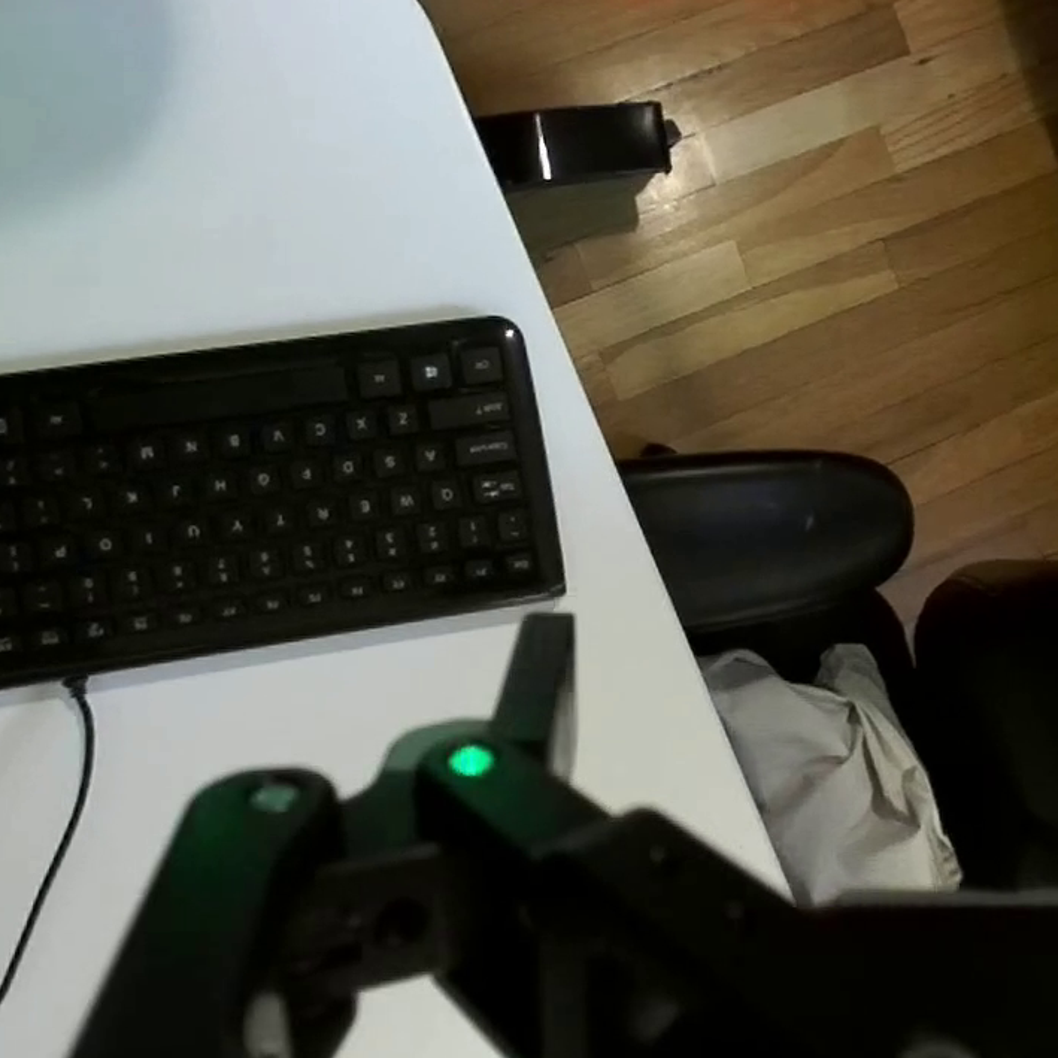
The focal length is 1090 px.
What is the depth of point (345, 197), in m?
0.519
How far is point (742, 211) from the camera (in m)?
1.272
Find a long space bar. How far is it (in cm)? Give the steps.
Pixel: (261, 393)
Endpoints: (88, 416), (346, 381)
Size in pixels = sqrt((346 - 88)**2 + (416 - 381)**2) = 260 px
Physical size ~ 11.3 cm
Distance from the camera = focal length * physical size / size in pixels = 1090 * 11.3 / 260 = 47.4 cm
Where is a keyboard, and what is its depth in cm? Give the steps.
Pixel: (23, 527)
Endpoints: (85, 366), (130, 665)
Size in pixels = sqrt((130 - 85)**2 + (665 - 366)**2) = 302 px
Physical size ~ 13.7 cm
Distance from the camera = focal length * physical size / size in pixels = 1090 * 13.7 / 302 = 49.4 cm
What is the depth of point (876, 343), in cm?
131.1
